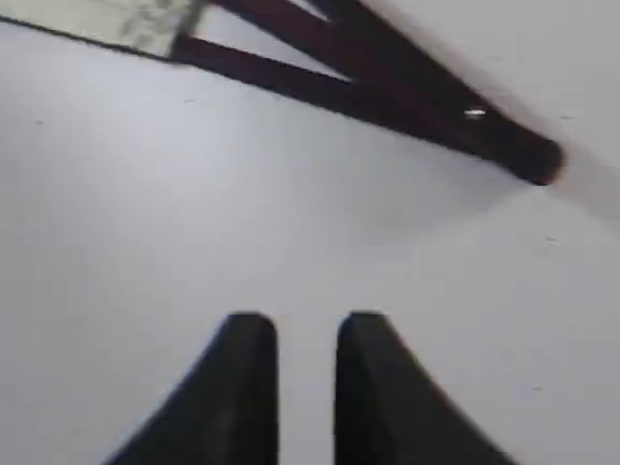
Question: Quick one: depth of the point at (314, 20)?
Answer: ~29.9 cm

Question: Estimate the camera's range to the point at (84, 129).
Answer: ~33.8 cm

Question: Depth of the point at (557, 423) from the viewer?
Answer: ~28.9 cm

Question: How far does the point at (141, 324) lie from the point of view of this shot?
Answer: ~32.7 cm

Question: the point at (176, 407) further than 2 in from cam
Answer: yes

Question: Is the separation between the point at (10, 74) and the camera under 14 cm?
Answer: no

